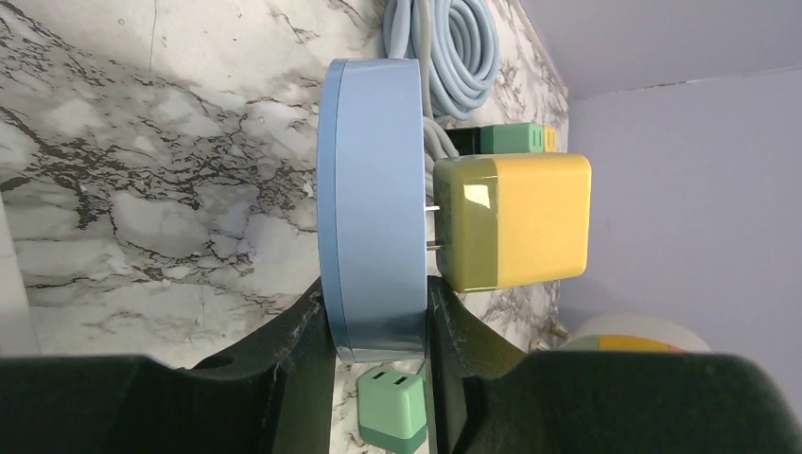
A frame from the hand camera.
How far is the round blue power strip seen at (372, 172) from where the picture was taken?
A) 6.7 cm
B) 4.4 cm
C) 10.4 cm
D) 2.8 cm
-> C
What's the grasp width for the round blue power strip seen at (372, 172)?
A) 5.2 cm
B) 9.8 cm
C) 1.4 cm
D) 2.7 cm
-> D
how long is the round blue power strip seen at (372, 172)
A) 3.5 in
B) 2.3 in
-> A
